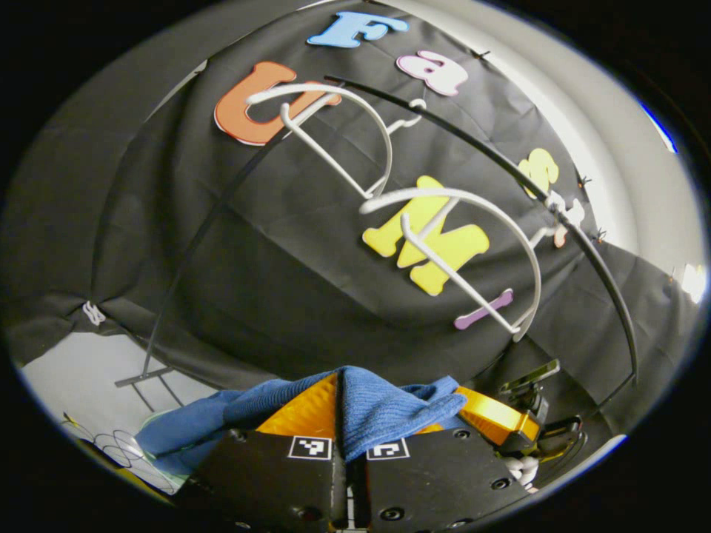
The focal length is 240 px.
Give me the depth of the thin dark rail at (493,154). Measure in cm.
Maybe 21.3 cm.
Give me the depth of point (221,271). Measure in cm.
Maybe 61.3 cm.
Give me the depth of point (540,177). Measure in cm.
Maybe 58.4 cm.
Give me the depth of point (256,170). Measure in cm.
Maybe 50.0 cm.
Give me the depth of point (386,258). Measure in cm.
Maybe 63.1 cm.
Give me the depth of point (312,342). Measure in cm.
Maybe 74.5 cm.
